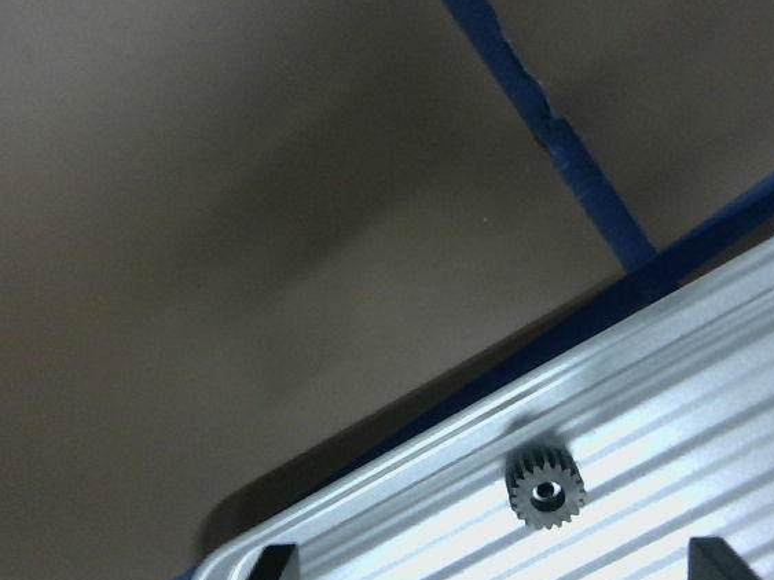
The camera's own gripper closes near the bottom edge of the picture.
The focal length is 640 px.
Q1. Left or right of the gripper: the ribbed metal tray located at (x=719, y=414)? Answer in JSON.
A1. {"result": "right"}

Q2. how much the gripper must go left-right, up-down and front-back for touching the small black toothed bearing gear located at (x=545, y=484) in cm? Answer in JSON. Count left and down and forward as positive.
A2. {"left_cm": -1.7, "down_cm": -1.1, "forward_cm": 2.4}

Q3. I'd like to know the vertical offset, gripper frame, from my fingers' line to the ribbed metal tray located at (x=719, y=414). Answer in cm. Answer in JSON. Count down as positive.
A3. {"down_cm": -3.1}

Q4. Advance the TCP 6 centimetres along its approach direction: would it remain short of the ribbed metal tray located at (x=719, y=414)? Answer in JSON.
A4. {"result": false}

